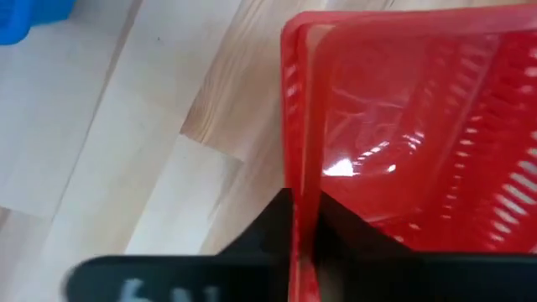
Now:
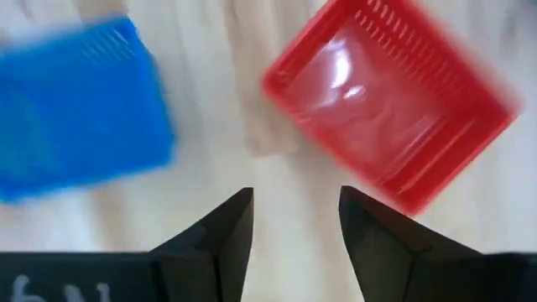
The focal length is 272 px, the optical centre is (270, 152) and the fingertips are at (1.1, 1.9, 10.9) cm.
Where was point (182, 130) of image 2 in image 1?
[80, 18]
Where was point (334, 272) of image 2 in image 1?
out of view
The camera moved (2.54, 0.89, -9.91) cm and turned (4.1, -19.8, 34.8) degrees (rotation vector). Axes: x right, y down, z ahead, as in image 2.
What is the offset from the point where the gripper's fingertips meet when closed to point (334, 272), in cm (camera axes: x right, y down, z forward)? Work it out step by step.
In image 1: out of view, so can't triangulate
Depth by eye ≈ 28.4 cm
Right of the camera = (x − centre x) × depth ÷ focal length = (334 − 270) × 28.4 ÷ 272 = 6.7 cm
Down from the camera = (y − centre y) × depth ÷ focal length = (272 − 152) × 28.4 ÷ 272 = 12.5 cm
Offset = (right, down, depth) − fingertips = (6.7, 12.5, 28.4) − (1.1, 1.9, 10.9) = (5.6, 10.6, 17.5) cm
Between the fingers? no
